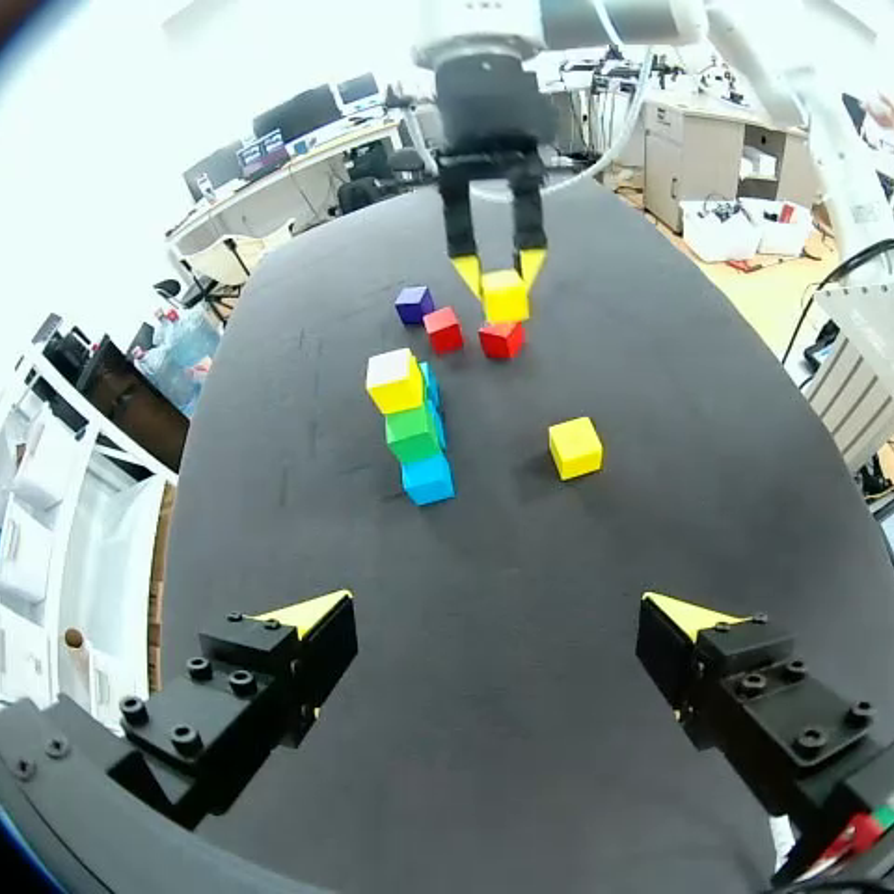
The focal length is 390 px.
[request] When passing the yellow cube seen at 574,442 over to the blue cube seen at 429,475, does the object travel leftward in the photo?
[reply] yes
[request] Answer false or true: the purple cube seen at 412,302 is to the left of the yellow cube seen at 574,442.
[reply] true
